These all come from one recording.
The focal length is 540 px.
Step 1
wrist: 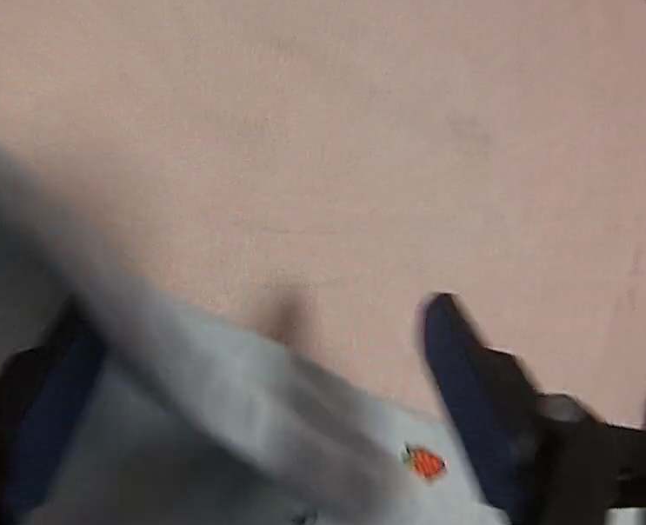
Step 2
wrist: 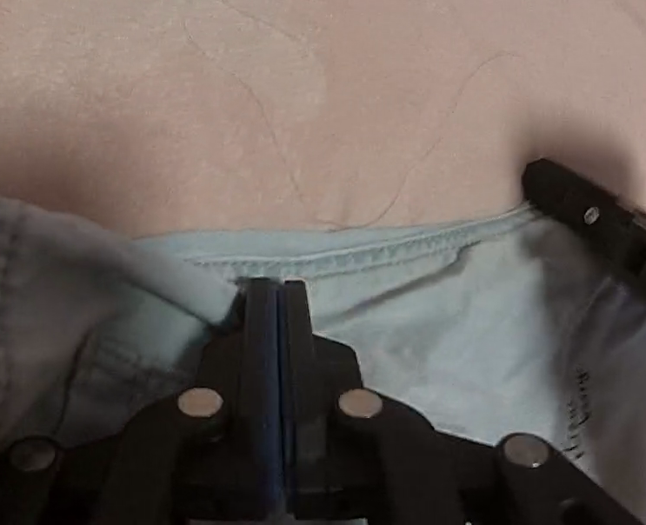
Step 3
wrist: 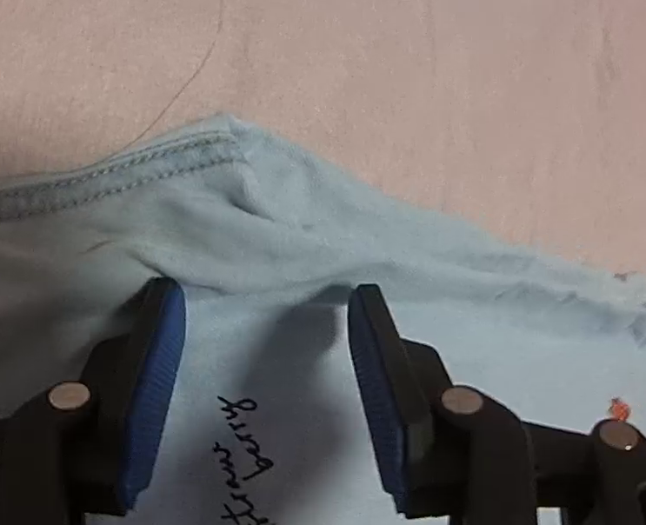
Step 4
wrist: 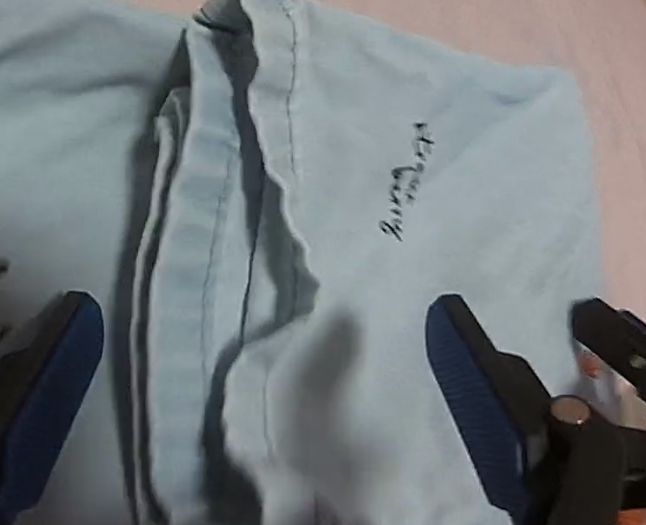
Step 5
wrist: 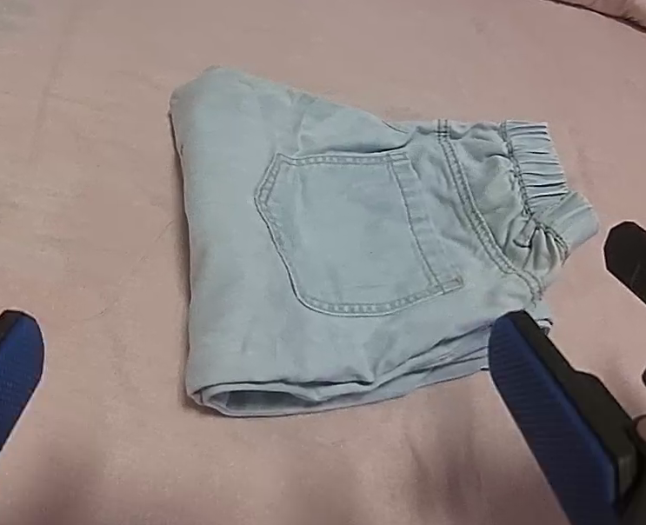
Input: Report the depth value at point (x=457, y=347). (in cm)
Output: 25.3 centimeters
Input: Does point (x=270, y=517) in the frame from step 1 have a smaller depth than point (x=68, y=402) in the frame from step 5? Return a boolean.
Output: True
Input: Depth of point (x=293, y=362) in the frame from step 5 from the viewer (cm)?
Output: 22.0 centimeters
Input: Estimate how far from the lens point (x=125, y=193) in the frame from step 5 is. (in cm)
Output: 28.3 centimeters
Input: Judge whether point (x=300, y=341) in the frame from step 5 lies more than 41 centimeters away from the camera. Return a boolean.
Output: False
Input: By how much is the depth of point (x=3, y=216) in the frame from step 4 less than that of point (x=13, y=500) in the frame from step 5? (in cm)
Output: 7.5 centimeters
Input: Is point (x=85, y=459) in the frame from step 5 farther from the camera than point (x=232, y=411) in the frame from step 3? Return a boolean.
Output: True
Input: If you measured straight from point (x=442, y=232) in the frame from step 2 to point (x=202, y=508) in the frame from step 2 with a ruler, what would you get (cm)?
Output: 9.6 centimeters
